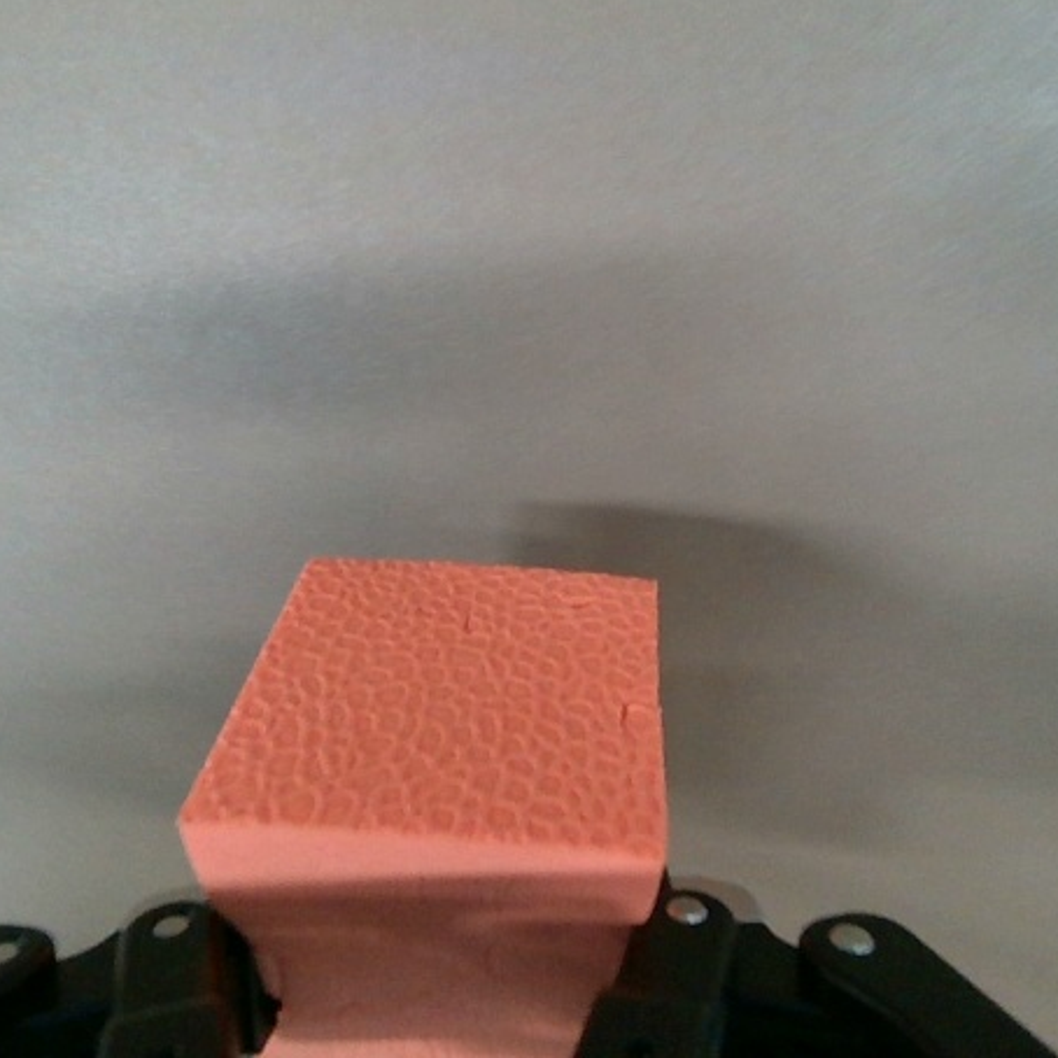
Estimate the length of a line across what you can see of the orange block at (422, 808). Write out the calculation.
Real span: about 5.8 cm
Opposite edges: (185, 808), (665, 808)
Span in the image = 665 - 185 = 480 px
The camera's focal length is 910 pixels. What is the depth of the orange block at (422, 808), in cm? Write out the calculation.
Distance from the camera = focal length * real span / span in the image = 910 * 5.8 / 480 = 11.0 cm
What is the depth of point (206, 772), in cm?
11.2
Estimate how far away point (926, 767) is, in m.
0.197
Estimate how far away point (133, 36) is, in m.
0.189
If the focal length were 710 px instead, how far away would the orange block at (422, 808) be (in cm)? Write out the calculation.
Distance from the camera = focal length * real span / span in the image = 710 * 5.8 / 480 = 8.6 cm
